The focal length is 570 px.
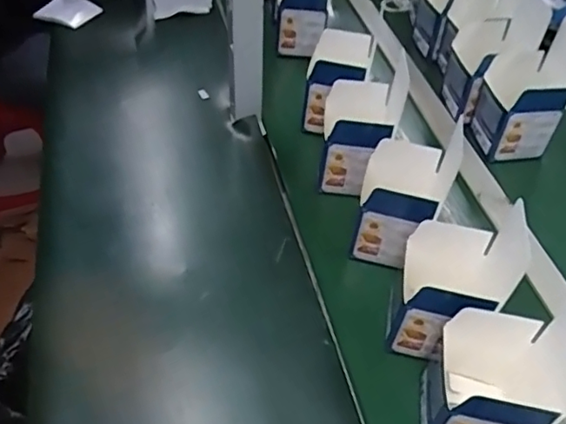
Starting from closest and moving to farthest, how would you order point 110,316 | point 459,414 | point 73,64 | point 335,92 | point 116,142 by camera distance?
point 459,414 → point 110,316 → point 335,92 → point 116,142 → point 73,64

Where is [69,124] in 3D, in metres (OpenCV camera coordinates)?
(-0.307, -0.126, 0.801)

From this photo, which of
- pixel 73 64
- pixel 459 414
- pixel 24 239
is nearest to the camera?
pixel 459 414

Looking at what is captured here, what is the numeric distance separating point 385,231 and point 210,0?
551 mm

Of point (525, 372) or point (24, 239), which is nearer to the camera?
point (525, 372)

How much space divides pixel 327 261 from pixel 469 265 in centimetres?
21.8

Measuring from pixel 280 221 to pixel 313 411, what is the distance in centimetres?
23.1

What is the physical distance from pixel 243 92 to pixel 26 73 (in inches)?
27.38

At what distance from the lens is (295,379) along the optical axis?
59.1 centimetres

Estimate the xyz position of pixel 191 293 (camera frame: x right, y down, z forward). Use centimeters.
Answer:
(-10.5, 9.3, 64.5)

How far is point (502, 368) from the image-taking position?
0.53 m

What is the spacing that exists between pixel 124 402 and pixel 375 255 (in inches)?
12.50

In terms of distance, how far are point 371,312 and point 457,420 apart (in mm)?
233

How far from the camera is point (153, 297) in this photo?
0.64 m

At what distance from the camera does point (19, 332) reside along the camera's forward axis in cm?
80.2

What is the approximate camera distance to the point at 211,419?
1.902 ft

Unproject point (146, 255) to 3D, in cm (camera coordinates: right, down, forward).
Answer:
(-16.4, 5.2, 67.4)

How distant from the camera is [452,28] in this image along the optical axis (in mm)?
849

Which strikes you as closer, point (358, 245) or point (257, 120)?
point (358, 245)

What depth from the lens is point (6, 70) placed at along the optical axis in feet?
4.19

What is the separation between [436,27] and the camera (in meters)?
0.88

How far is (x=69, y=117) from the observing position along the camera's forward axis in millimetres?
815

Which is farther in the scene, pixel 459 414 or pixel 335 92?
pixel 335 92
